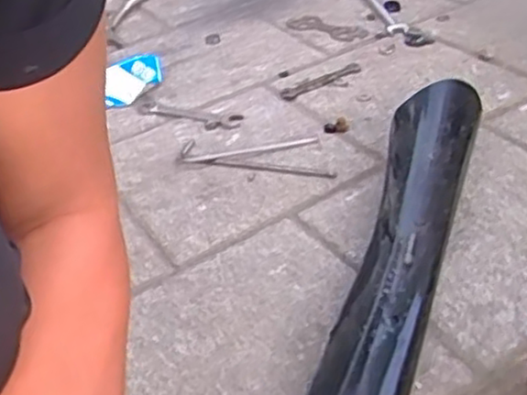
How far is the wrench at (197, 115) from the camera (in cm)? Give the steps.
Edge pixels: (137, 109), (240, 124)
Real size across the view ≈ 12.9 cm
Apparent size = √((240 - 137)² + (124 - 109)²) = 104 px
Focal length ≈ 710 px
Distance from the camera = focal length · real size / apparent size = 710 · 12.9 / 104 = 88.1 cm
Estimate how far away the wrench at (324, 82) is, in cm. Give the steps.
Edge pixels: (280, 97), (359, 65)
Real size across the view ≈ 11.0 cm
Apparent size = √((359 - 280)² + (97 - 65)²) = 85 px
Distance from the camera = focal length · real size / apparent size = 710 · 11.0 / 85 = 91.9 cm
